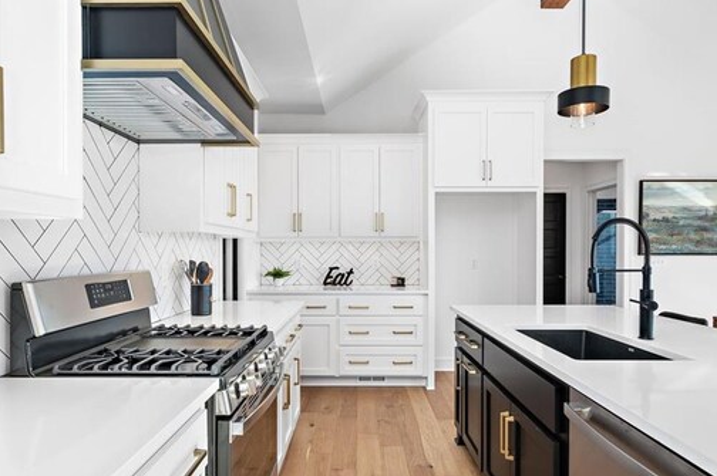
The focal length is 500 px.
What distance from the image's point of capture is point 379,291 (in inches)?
178

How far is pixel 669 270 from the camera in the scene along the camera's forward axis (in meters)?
5.41

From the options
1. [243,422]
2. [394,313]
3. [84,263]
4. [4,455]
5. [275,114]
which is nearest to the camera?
[4,455]

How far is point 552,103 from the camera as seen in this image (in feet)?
17.3

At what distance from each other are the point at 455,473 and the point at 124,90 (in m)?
2.51

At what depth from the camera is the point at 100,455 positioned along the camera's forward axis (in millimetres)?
842

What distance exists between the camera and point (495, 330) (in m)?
2.23

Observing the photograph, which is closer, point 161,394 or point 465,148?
point 161,394

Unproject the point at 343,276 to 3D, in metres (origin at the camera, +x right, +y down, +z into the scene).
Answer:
(-0.15, 0.39, 4.95)

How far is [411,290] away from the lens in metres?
4.59

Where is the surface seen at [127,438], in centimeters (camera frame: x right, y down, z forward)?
(-44, 38, 92)

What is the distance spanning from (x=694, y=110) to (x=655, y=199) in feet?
3.48

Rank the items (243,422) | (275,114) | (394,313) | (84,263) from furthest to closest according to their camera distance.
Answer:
1. (275,114)
2. (394,313)
3. (84,263)
4. (243,422)

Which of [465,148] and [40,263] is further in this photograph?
[465,148]

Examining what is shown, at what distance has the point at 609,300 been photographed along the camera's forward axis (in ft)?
23.2

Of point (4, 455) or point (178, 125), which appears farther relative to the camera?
point (178, 125)

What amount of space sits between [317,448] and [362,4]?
9.51ft

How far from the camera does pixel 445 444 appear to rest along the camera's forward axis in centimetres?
319

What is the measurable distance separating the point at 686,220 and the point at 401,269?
3.15 meters

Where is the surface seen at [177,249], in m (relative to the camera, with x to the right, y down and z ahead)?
(-1.04, 0.07, 2.82)

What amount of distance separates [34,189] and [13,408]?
51cm

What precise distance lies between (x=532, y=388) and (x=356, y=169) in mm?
3406

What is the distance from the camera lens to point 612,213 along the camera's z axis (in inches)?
259
